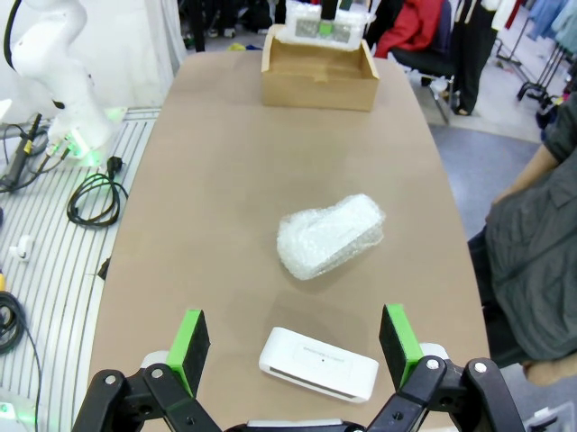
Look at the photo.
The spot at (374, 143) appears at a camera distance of 634 mm.
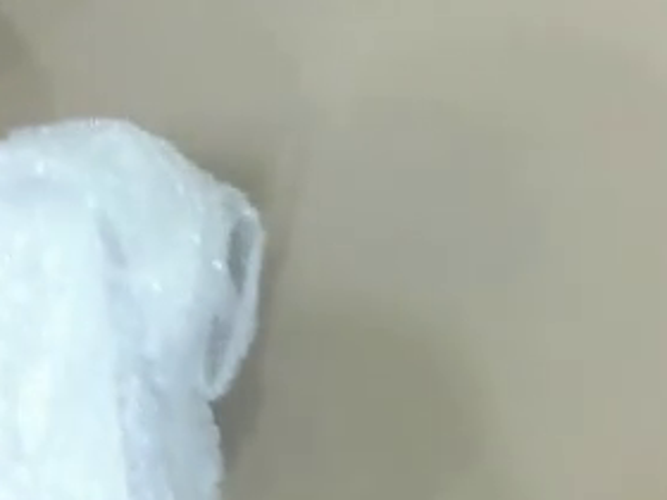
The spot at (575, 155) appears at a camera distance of 323 mm.
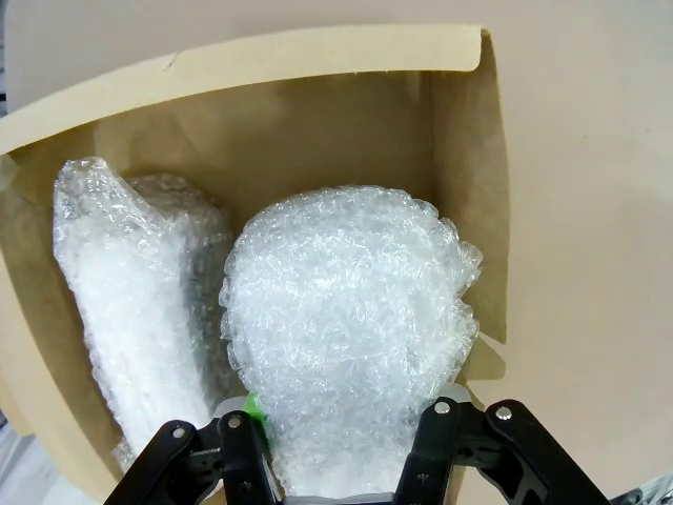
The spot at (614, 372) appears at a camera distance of 244 mm.
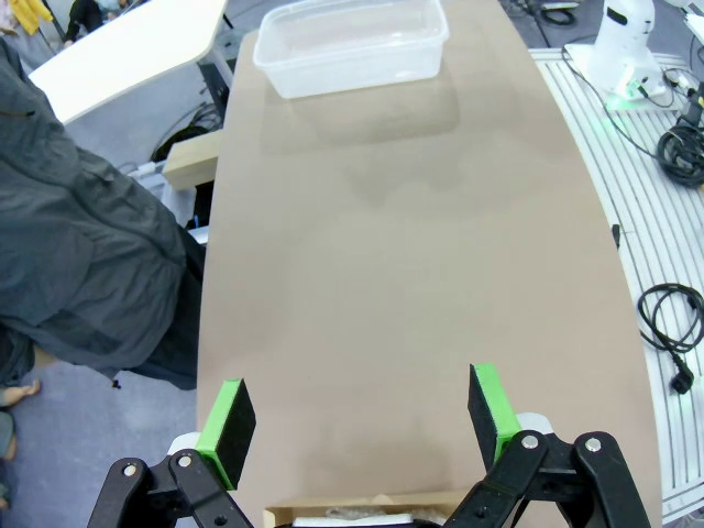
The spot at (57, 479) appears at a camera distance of 1408 mm.
